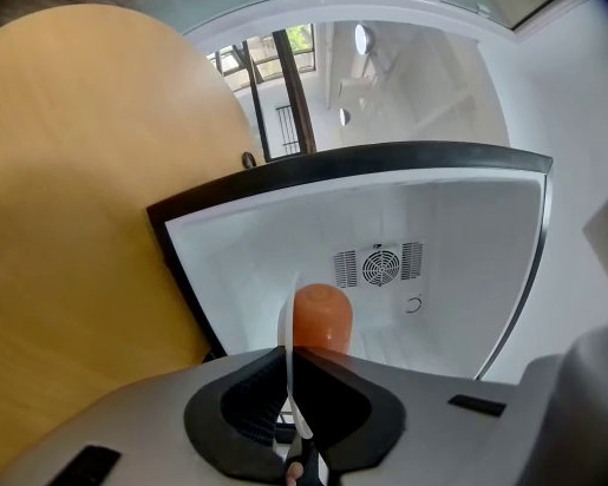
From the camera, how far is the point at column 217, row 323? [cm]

The camera sees the point at column 217, row 323 at a depth of 19.1cm.

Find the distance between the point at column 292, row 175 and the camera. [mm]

In this image, the depth of the point at column 292, row 175 is roughly 130mm.

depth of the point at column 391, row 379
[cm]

The camera sees the point at column 391, row 379 at a depth of 6.1cm.

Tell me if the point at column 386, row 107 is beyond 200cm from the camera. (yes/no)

yes

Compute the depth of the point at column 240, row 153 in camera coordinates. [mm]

The depth of the point at column 240, row 153 is 462mm.

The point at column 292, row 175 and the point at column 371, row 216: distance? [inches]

The direct distance between the point at column 292, row 175 and the point at column 371, row 216 works out to 9.8in.

